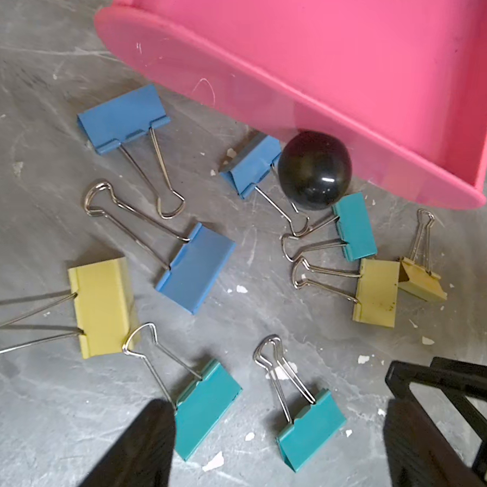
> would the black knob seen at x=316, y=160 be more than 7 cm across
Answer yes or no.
No.
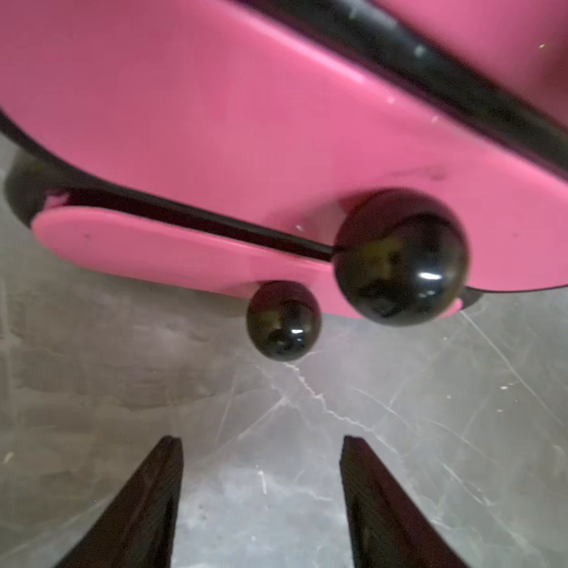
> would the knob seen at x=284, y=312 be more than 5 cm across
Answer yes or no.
No.
